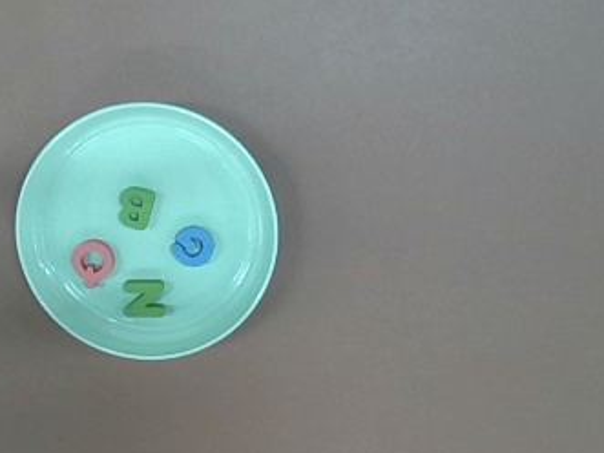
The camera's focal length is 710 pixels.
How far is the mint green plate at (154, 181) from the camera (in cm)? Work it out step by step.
True size ≈ 19.6 cm
Opposite edges: (17, 231), (276, 231)
Size in the image = 276 - 17 = 259 px
Distance from the camera = focal length × true size / size in the image = 710 × 19.6 / 259 = 53.7 cm
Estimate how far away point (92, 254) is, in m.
0.557
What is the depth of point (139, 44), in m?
0.526
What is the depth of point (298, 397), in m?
0.592
